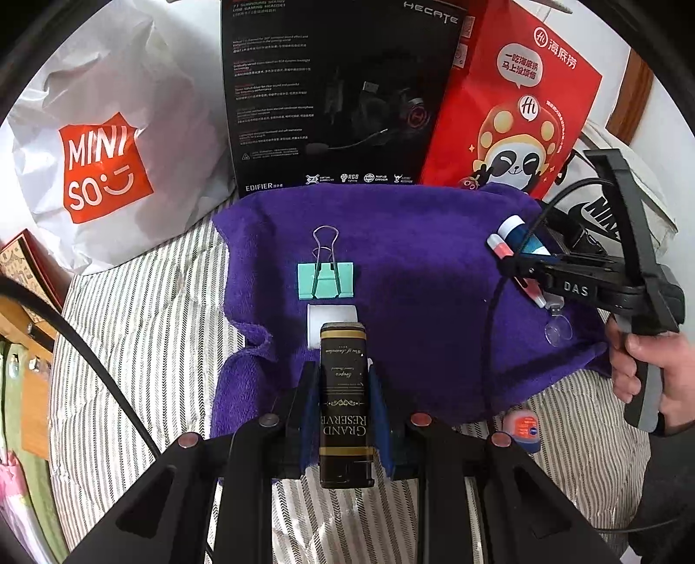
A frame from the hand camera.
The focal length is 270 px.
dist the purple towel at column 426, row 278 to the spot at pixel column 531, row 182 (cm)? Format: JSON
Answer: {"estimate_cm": 25.2}
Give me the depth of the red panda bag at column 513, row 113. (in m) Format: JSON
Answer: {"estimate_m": 0.191}
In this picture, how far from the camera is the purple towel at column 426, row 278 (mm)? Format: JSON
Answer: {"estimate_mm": 222}
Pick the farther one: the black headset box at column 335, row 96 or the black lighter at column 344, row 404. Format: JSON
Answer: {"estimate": "black headset box"}
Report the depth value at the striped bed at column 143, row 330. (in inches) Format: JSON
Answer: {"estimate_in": 6.9}
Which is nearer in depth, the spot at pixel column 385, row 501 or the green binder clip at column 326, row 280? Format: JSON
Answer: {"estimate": "spot at pixel column 385, row 501"}
